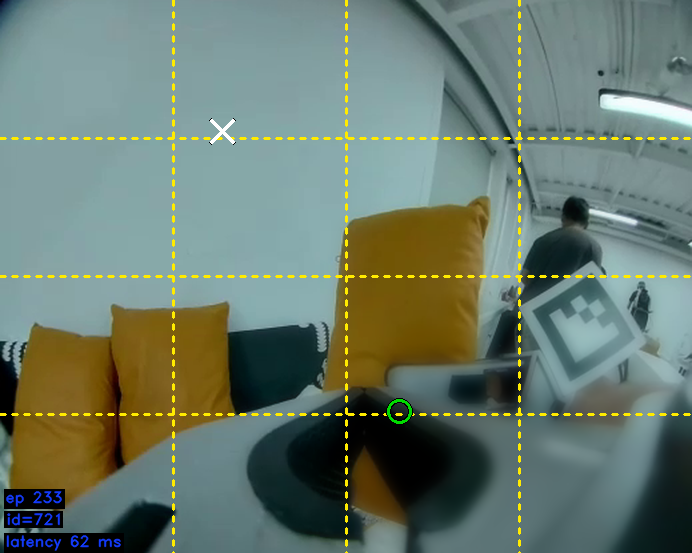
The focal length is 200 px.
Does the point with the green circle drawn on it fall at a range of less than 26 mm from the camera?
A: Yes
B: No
B

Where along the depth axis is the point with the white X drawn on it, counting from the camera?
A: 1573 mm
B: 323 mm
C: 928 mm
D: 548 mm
D

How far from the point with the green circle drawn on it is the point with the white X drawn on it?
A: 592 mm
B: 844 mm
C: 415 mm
B

